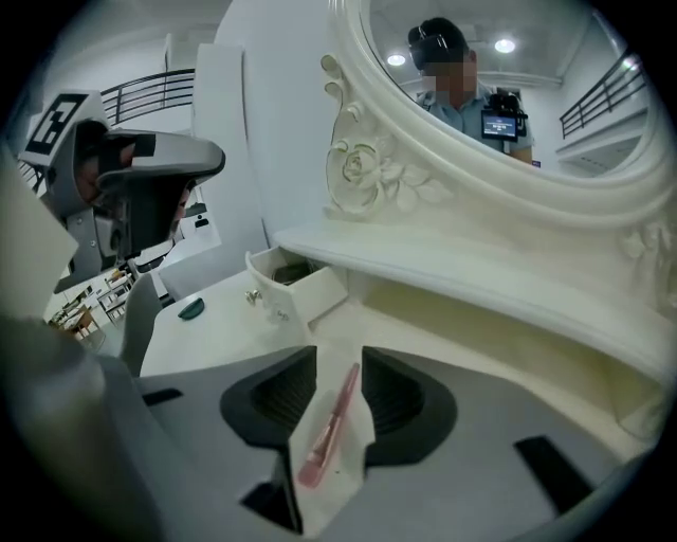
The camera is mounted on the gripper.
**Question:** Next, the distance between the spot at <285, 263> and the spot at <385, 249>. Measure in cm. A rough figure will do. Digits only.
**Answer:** 19

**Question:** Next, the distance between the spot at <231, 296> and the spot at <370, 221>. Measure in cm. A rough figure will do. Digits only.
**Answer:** 29

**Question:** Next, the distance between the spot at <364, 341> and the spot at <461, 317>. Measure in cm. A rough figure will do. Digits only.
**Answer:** 13

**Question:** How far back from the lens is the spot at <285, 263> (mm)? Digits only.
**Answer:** 277

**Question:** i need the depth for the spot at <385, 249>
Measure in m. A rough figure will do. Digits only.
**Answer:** 0.16

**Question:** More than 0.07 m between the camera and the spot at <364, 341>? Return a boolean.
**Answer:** true

